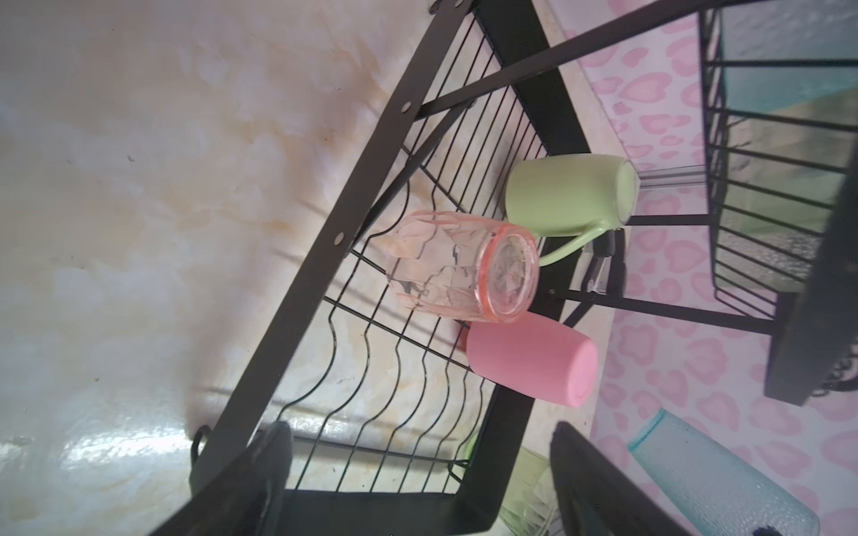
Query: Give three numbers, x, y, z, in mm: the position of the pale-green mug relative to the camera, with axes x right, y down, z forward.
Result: (146, -66, 286)
